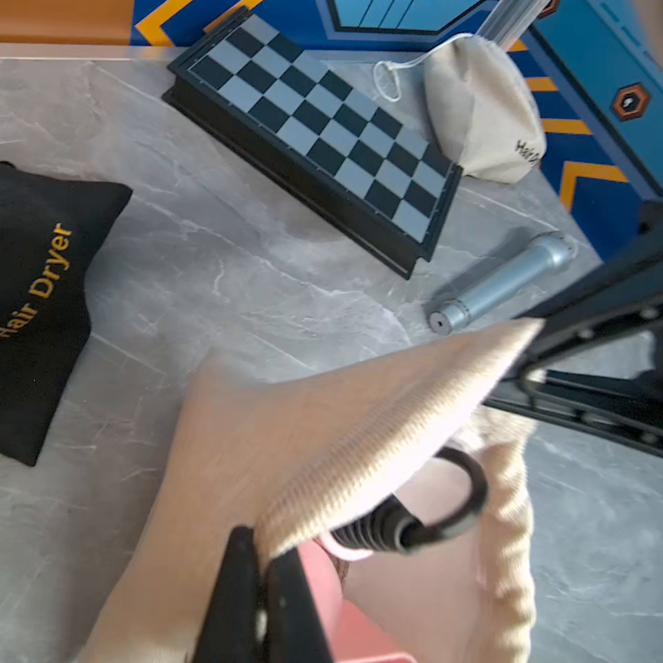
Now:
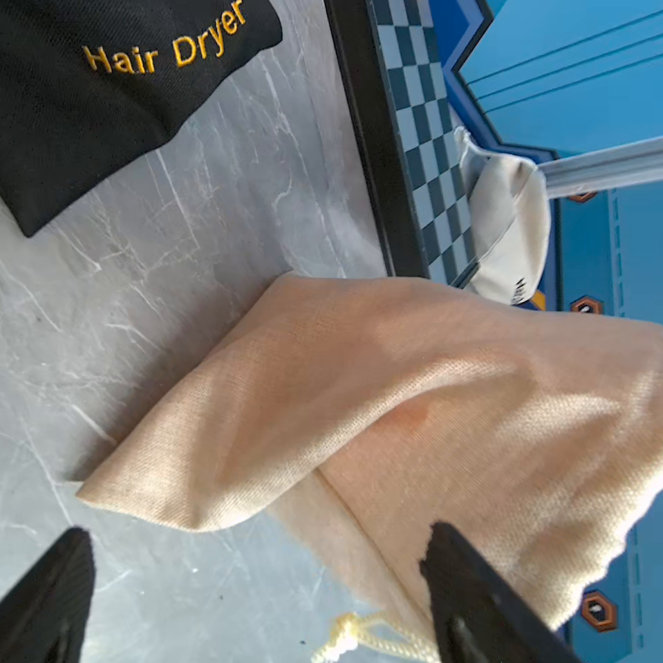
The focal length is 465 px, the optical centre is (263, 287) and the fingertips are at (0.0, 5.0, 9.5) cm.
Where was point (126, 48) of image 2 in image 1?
[9, 317]
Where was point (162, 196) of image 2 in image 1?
[116, 362]
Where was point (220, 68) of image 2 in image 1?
[78, 269]
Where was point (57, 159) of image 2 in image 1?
[20, 408]
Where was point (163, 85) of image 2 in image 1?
[49, 312]
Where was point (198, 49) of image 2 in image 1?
[50, 278]
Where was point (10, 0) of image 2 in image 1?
out of view
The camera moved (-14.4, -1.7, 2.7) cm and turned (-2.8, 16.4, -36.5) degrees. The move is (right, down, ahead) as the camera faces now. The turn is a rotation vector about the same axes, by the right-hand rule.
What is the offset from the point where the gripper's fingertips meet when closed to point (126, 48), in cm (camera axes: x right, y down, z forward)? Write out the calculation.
In image 1: (9, 317)
Lens distortion: small
Corrected for the turn = (9, 317) rotated by (2.8, -16.4, 36.5) degrees = (-144, 58)
Parallax in x = -144 - 126 = -270 px
Pixels from centre = -144 - 263 = -407 px
Depth = (focal length * move right - pixels from centre * move ahead) / parallax = (465 * (-14.4) - (-407) * 2.7) / (-270) = (-6696 - (-1098.9)) / (-270) = -5597.1 / (-270) = 20.7 cm
Right of the camera ≈ -6.1 cm
Down from the camera ≈ -10.0 cm
Offset = (right, down, depth) - fingertips = (-6.1, -10.0, 20.7) - (0.0, 5.0, 9.5) = (-6.1, -15.0, 11.2) cm
Is that point where the fingertips would close? no
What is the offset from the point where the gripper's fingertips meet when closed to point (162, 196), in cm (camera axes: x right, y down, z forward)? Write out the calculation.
In image 1: (116, 362)
Lens distortion: small
Corrected for the turn = (116, 362) rotated by (2.8, -16.4, 36.5) degrees = (-52, 187)
Parallax in x = -52 - 162 = -214 px
Pixels from centre = -52 - 263 = -315 px
Depth = (focal length * move right - pixels from centre * move ahead) / parallax = (465 * (-14.4) - (-315) * 2.7) / (-214) = (-6696 - (-850.5)) / (-214) = -5845.5 / (-214) = 27.3 cm
Right of the camera ≈ -5.9 cm
Down from the camera ≈ -5.0 cm
Offset = (right, down, depth) - fingertips = (-5.9, -5.0, 27.3) - (0.0, 5.0, 9.5) = (-5.9, -10.0, 17.8) cm
Is that point where the fingertips would close? no
